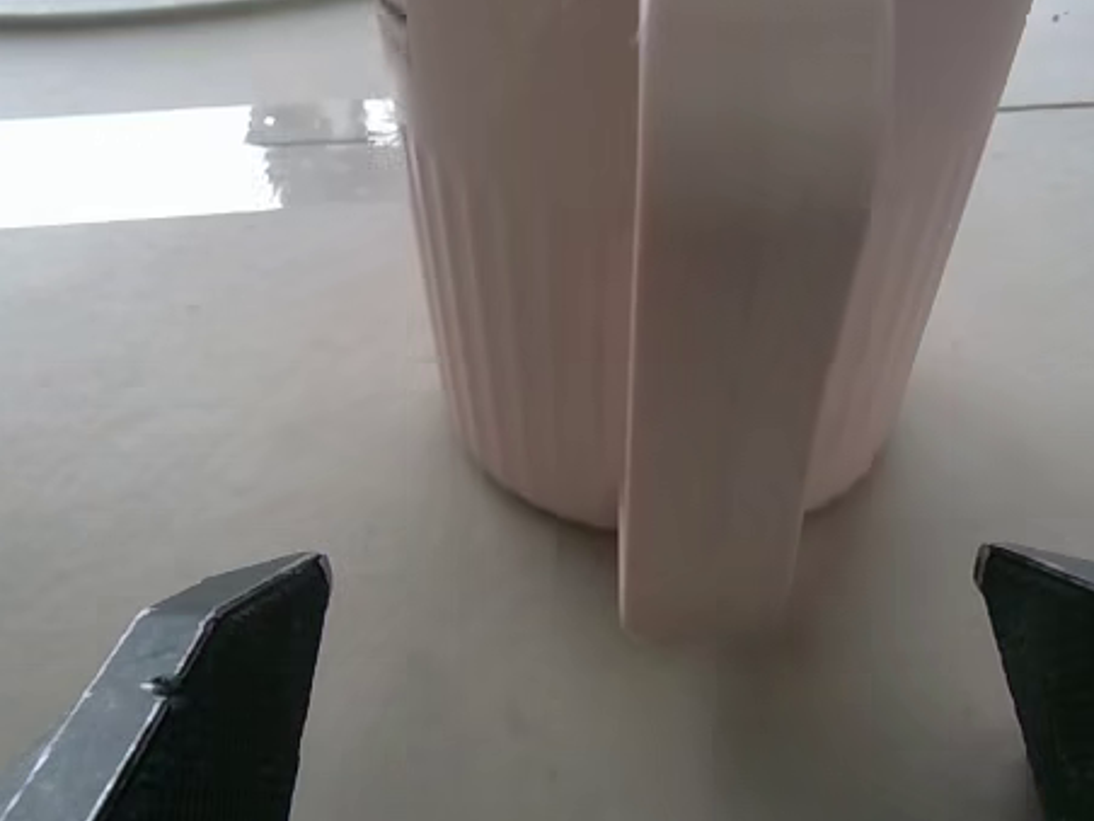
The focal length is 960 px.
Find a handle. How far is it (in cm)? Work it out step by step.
Location: (763, 49)
Opposite edges: (637, 265), (852, 271)
Size in pixels = √((852 - 637)² + (271 - 265)²) = 215 px
Actual size ≈ 1.7 cm
Distance = focal length · actual size / size in pixels = 960 · 1.7 / 215 = 7.6 cm
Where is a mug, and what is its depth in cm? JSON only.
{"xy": [698, 117], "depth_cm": 7.0}
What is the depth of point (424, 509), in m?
0.145
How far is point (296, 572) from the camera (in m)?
0.091
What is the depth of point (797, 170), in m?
0.070
